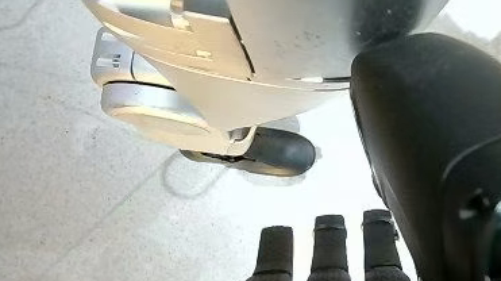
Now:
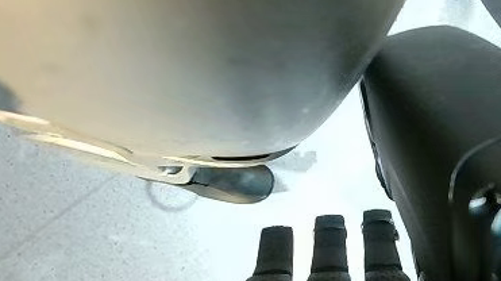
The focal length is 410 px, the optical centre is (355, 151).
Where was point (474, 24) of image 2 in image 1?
out of view
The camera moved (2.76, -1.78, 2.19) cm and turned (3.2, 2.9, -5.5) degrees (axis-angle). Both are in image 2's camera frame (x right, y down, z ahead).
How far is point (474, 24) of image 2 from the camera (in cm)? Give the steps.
Same point in image 1: out of view, so can't triangulate
Depth by eye: about 86.7 cm
